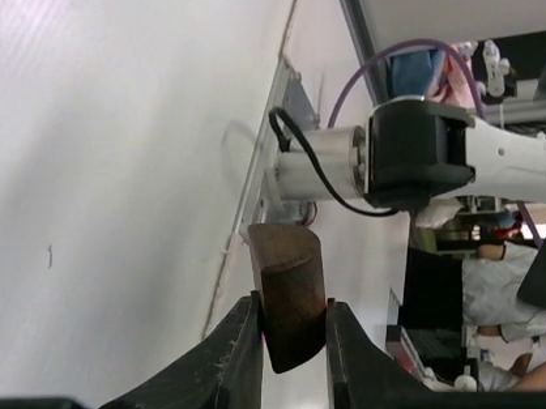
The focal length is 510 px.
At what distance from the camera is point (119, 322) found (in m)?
0.292

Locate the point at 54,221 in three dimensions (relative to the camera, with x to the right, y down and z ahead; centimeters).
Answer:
(-10.5, 0.9, 25.8)

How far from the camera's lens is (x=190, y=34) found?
37.8 centimetres

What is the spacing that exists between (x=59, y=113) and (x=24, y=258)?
0.243ft

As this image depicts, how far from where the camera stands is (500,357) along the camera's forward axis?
2.311 m

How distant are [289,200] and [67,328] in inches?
10.32

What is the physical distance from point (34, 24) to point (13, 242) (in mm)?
103

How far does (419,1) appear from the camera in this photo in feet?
2.723

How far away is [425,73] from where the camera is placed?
2.971ft

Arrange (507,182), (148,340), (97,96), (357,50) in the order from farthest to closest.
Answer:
(357,50)
(507,182)
(148,340)
(97,96)

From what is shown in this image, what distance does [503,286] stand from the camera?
2157 millimetres

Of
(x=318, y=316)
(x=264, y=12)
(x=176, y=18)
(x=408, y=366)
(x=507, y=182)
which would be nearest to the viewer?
(x=318, y=316)

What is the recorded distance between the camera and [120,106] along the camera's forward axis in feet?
1.007

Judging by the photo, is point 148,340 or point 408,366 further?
point 408,366

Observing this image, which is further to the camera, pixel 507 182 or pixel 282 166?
pixel 282 166

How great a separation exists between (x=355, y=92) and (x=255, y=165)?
0.349 m

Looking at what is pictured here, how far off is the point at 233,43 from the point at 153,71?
0.117 metres

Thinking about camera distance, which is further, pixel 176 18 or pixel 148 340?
pixel 176 18

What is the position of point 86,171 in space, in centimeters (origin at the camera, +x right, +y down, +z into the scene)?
(-9.7, -1.7, 28.0)

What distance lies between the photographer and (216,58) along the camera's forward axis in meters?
0.409

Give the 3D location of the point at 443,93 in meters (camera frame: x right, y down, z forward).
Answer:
(0.299, -0.194, 0.888)

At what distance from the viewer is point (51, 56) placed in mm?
265

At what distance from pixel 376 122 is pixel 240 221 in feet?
0.456
